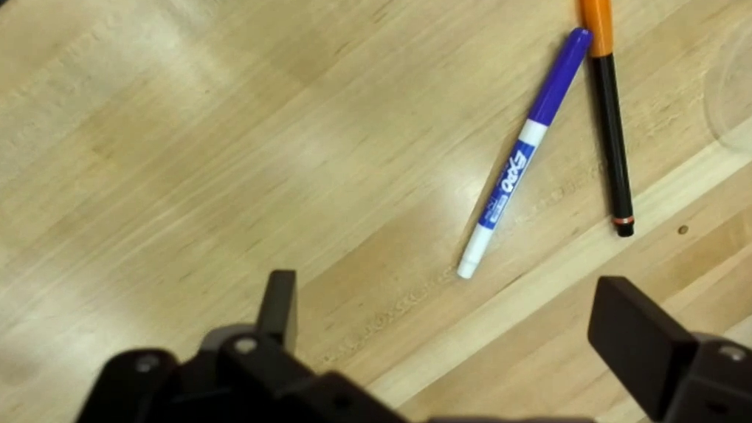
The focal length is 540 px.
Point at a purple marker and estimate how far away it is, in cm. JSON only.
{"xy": [522, 153], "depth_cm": 26.8}
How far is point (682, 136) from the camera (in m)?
0.293
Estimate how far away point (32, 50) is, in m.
0.227
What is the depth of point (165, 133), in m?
0.247
